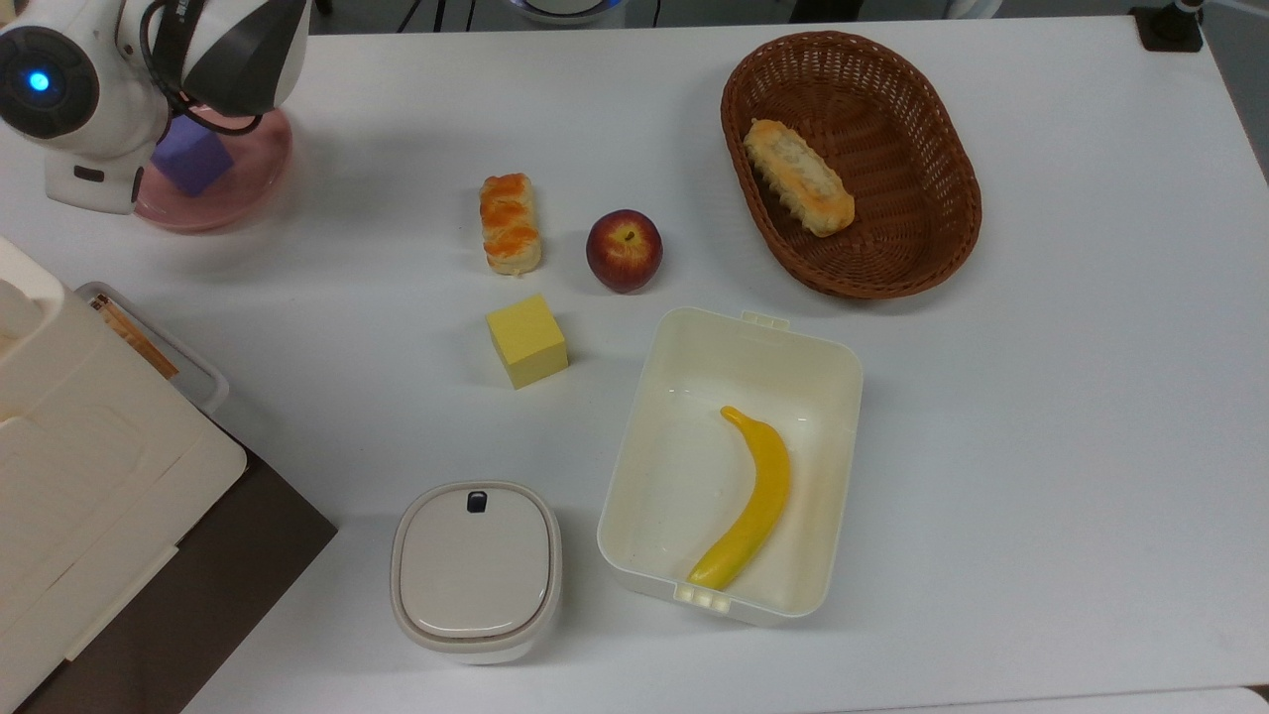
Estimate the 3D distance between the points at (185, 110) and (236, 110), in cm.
23.2
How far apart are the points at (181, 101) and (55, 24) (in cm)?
28.4
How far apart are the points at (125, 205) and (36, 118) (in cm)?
16.0
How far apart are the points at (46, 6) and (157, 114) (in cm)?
13.8
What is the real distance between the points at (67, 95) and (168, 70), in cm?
8.0
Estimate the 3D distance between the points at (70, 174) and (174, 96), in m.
0.14
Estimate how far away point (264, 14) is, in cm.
63.7
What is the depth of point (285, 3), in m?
0.65
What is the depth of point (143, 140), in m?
0.71
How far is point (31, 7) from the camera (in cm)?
57.8
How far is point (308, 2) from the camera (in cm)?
66.9
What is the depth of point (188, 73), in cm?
64.1
